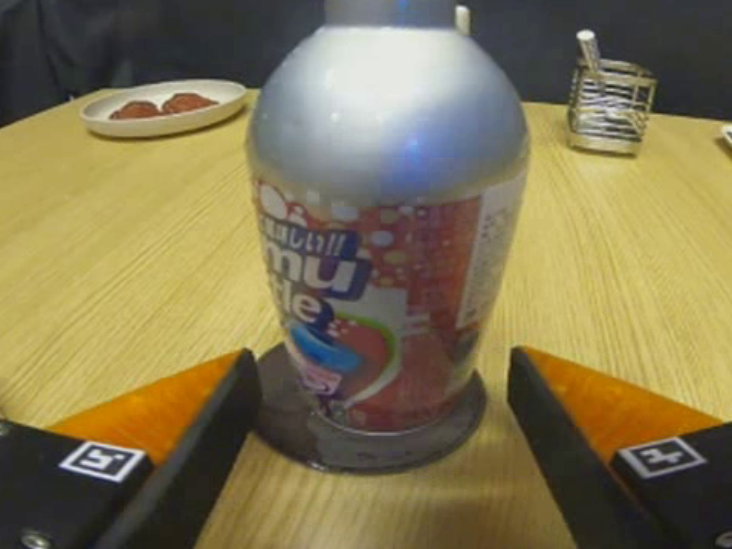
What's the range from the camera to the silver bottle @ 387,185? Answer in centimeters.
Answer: That's 10.0 centimeters.
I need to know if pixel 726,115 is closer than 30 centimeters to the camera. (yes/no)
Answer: No.
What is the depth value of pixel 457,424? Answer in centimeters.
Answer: The depth is 17.7 centimeters.
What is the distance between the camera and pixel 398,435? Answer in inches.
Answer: I'd say 6.8 inches.
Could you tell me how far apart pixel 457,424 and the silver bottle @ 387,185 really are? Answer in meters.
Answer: roughly 0.120 meters
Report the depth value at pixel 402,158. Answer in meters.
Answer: It's 0.097 meters away.
